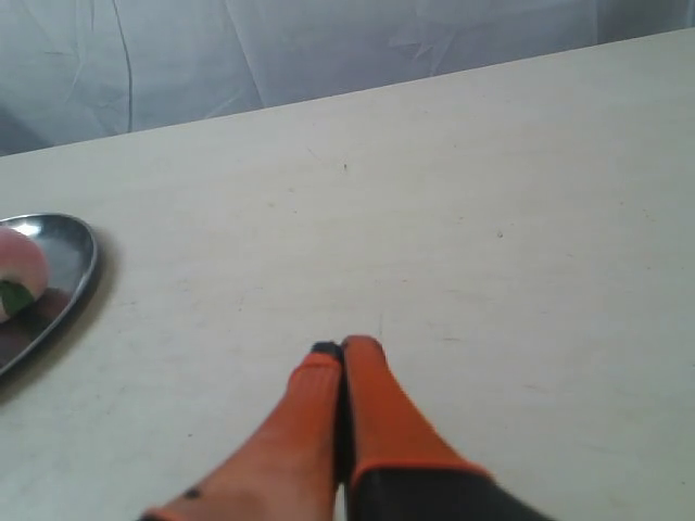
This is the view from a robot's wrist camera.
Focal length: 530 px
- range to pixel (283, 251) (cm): 43.6
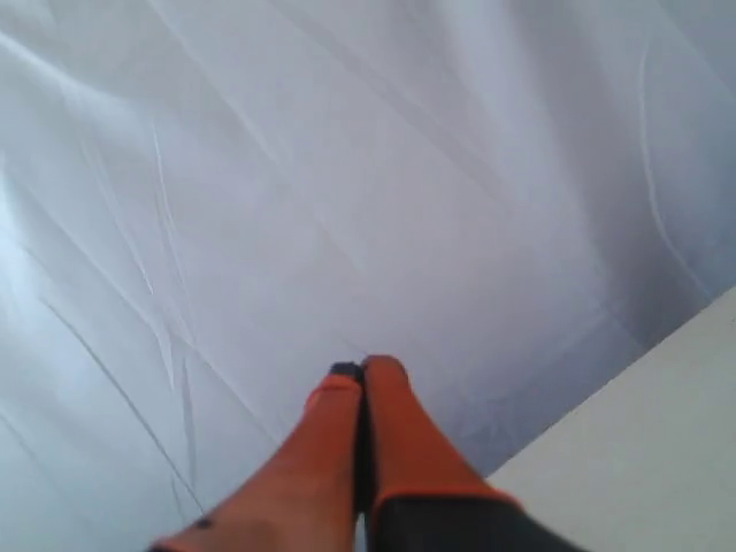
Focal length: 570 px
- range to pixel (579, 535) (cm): 49.5
